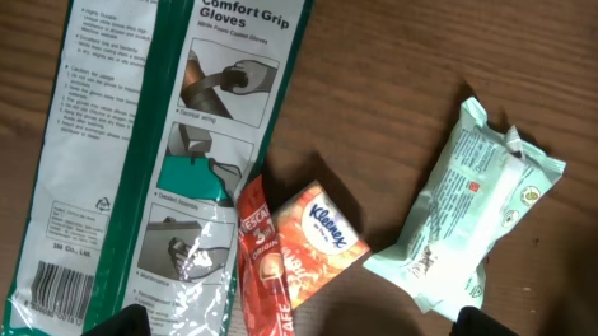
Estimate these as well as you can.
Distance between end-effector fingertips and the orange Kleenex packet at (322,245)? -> It's 14.8 centimetres.
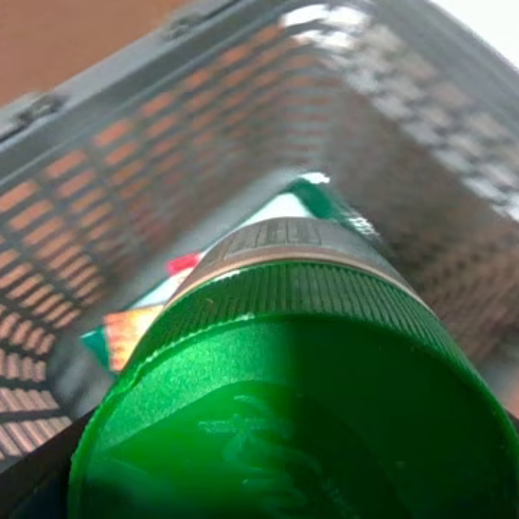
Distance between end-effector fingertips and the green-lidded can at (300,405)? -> It's 3.3 centimetres.
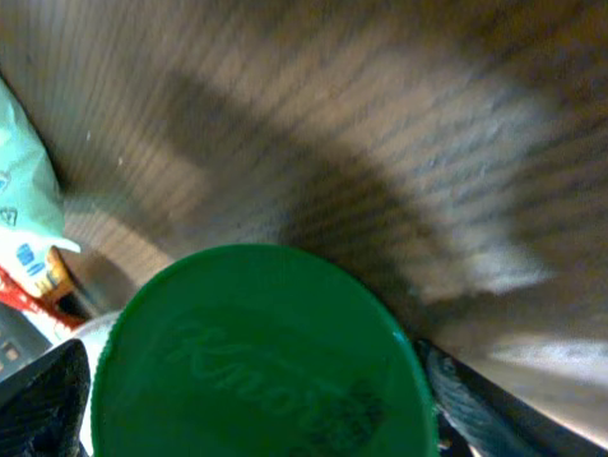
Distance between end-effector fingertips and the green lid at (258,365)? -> It's 1.9 centimetres.
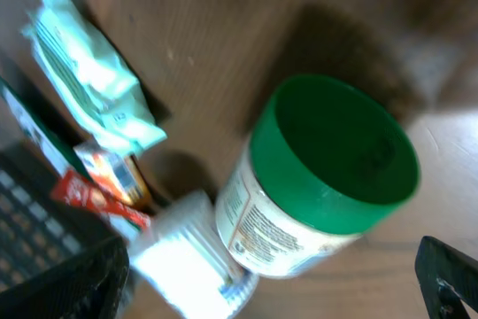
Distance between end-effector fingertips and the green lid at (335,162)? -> It's 4.0 centimetres.
